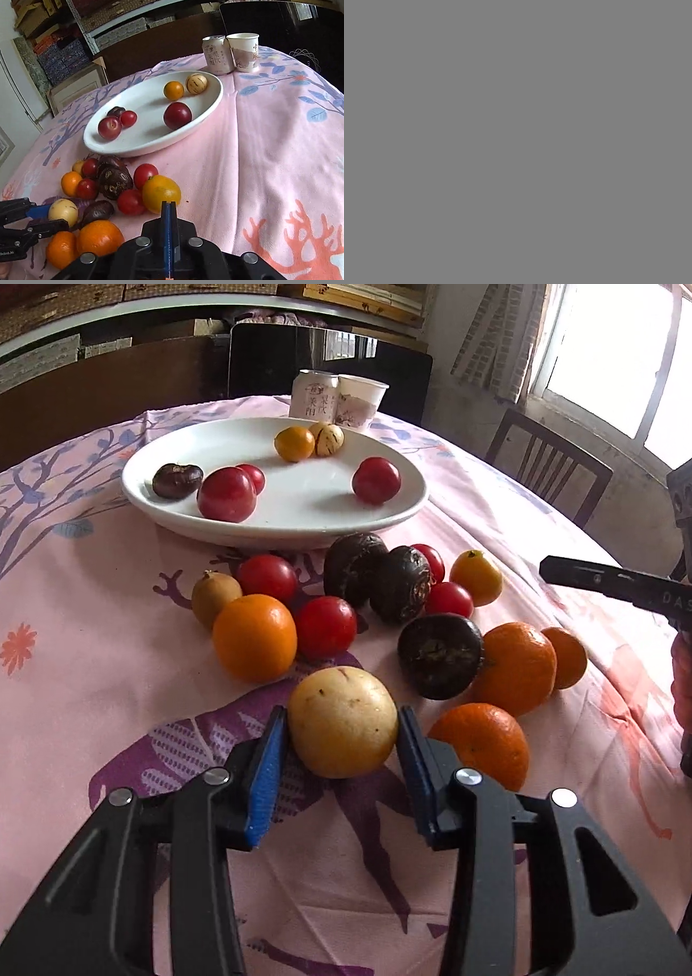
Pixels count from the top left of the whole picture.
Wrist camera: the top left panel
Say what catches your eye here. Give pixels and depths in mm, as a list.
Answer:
- drink can (215,54): 358 mm
- paper cup (244,51): 327 mm

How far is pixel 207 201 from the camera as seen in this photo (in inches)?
6.34

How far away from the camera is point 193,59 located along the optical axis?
0.543 m

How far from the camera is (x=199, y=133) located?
0.246 metres

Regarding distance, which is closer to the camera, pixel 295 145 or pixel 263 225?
pixel 263 225

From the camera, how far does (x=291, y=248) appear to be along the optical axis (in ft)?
0.319

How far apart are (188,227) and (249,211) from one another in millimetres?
77

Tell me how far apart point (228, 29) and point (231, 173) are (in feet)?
3.384

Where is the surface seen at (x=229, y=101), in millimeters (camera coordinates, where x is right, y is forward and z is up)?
(96, 285, 66)

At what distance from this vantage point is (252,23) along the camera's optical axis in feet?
2.675

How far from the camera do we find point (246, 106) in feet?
0.851

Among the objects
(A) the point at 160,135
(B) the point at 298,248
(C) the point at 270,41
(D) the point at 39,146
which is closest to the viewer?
(B) the point at 298,248

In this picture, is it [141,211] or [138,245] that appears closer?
[138,245]

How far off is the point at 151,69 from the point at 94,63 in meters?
0.832

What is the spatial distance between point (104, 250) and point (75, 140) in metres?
0.326

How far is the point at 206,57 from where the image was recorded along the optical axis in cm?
38.4

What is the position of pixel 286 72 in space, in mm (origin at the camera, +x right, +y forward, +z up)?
(236, 293, 148)

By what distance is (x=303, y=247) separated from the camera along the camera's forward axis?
0.304 feet
